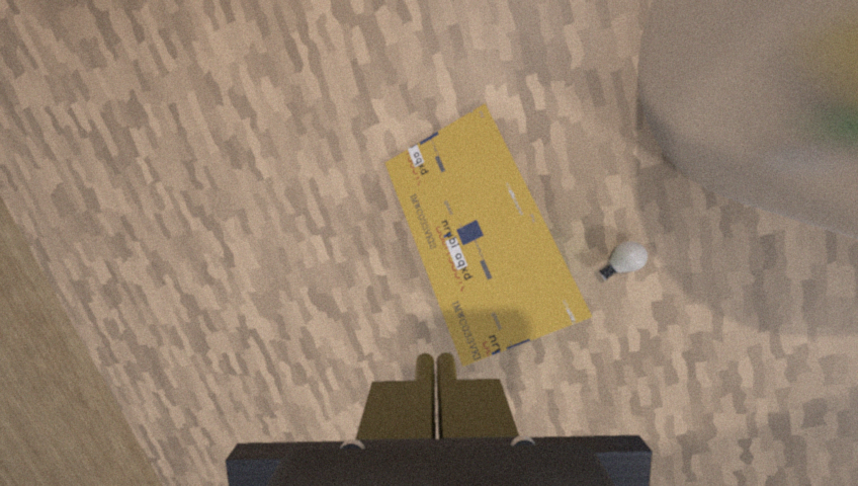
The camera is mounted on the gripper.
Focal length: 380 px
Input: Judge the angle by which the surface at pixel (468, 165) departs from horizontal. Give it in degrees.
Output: 27
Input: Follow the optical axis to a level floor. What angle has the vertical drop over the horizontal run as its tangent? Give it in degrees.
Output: 71
